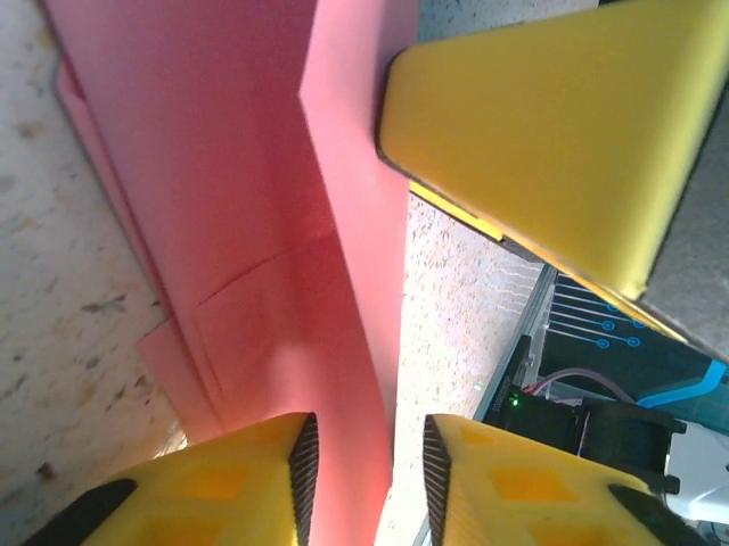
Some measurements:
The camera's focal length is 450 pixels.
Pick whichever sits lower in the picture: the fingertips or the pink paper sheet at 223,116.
the fingertips
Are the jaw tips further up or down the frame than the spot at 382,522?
up
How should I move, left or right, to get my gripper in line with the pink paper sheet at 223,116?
left
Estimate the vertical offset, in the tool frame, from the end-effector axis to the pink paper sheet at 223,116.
6.2 cm up
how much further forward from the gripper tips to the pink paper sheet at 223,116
1.2 cm
